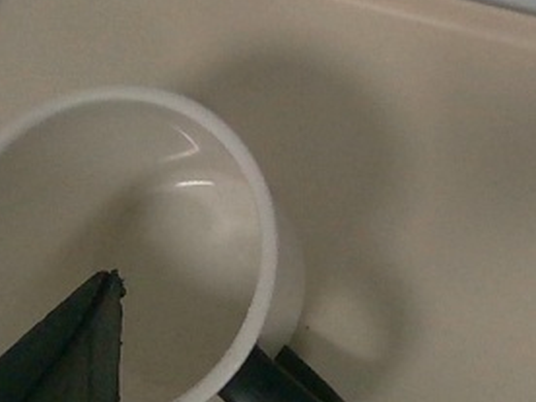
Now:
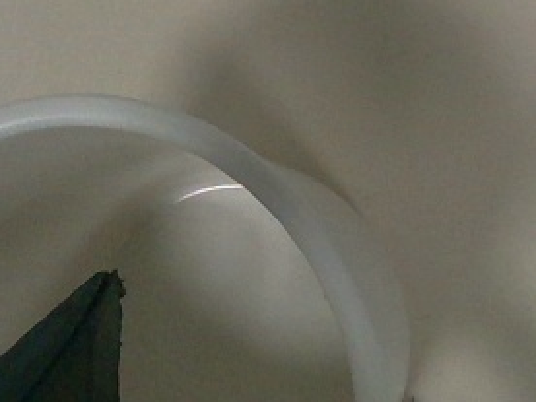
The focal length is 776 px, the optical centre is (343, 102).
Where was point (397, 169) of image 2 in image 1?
[304, 176]
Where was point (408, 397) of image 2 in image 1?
[303, 324]
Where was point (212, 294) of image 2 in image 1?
[176, 255]
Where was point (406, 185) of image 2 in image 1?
[310, 186]
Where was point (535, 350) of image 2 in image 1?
[388, 294]
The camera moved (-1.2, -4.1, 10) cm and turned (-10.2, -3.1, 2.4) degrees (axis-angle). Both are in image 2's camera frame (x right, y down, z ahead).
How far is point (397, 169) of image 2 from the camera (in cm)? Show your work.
In image 1: (304, 176)
Lens distortion: small
Corrected for the turn = (304, 176) rotated by (10.2, 3.1, -2.4) degrees = (346, 38)
Shift in y = 38 - 169 = -131 px
Pixels from centre = 38 - 102 = -64 px
Depth = (focal length * move down - pixels from centre * move ahead) / shift = (776 * (-4.1) - (-64) * 10) / (-131) = (-3181.6 - (-640)) / (-131) = -2541.6 / (-131) = 19.4 cm
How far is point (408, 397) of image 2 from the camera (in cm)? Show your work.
In image 1: (303, 324)
Lens distortion: small
Corrected for the turn = (303, 324) rotated by (10.2, 3.1, -2.4) degrees = (352, 181)
Shift in y = 181 - 397 = -216 px
Pixels from centre = 181 - 102 = 79 px
Depth = (focal length * move down - pixels from centre * move ahead) / shift = (776 * (-4.1) - 79 * 10) / (-216) = (-3181.6 - 790) / (-216) = -3971.6 / (-216) = 18.4 cm
